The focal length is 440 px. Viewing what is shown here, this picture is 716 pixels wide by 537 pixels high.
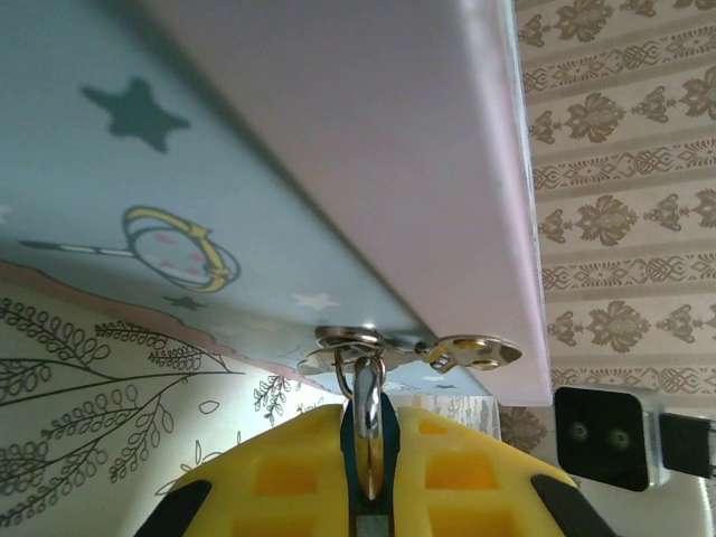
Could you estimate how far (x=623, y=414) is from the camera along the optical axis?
0.188 meters

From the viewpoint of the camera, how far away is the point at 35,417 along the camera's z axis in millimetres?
69

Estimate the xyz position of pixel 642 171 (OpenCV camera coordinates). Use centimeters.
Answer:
(36.6, -12.7, 56.2)

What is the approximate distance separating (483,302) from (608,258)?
0.596 meters

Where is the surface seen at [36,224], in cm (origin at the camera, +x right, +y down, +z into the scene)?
(-3.9, -0.5, 5.2)

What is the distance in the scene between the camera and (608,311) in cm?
57.2

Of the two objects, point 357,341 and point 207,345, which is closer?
point 357,341

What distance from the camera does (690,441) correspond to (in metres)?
0.177

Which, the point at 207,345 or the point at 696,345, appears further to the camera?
the point at 696,345

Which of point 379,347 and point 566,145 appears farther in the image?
point 566,145

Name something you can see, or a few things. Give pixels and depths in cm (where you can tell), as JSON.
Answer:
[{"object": "pale blue box", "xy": [224, 167]}, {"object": "small dark teal padlock", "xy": [356, 453], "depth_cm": 7.4}, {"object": "metal hasp", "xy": [356, 341], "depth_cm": 7.7}]

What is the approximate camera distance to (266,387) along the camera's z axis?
0.125 metres

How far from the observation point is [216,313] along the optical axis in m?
0.078

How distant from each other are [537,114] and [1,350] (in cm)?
66.9

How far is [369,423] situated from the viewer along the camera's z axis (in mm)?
75

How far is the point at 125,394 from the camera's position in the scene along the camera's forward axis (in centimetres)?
8.4

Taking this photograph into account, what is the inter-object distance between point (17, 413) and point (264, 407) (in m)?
0.065

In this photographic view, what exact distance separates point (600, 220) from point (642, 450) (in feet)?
1.539
